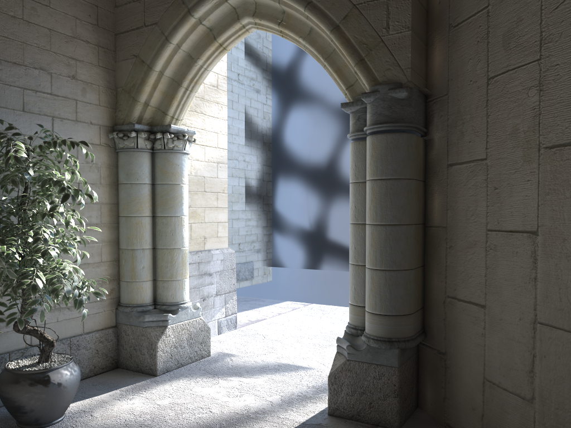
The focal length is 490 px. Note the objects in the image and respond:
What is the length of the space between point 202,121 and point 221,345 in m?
1.95

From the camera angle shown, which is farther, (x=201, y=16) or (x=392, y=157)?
(x=201, y=16)

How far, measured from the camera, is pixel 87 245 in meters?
3.34

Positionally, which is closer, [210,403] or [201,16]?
[210,403]

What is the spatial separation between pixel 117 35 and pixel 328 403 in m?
2.84

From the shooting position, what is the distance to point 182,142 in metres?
3.53

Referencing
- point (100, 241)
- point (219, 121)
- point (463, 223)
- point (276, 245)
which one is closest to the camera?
point (463, 223)

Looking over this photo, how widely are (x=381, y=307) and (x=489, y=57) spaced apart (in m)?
1.28

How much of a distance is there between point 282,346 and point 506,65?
9.17 ft

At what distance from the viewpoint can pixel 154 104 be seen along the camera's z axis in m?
3.48

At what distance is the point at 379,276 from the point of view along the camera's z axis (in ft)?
8.33

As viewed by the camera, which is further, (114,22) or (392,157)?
(114,22)

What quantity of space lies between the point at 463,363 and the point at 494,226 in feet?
2.33

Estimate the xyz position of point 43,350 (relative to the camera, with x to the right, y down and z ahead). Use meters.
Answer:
(-1.28, 0.60, 2.61)

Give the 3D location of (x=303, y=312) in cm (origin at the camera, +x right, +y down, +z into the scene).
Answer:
(21, 85, 560)

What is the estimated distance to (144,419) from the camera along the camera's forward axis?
8.74 ft

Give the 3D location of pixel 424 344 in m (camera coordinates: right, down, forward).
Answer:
(0.78, 0.60, 2.76)

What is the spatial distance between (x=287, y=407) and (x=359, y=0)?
7.41 feet

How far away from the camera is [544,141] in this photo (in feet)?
6.22

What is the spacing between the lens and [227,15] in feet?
10.4

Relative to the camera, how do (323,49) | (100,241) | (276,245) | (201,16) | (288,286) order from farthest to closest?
(288,286)
(276,245)
(100,241)
(201,16)
(323,49)

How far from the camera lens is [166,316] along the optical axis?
3.45 metres

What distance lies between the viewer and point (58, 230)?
104 inches
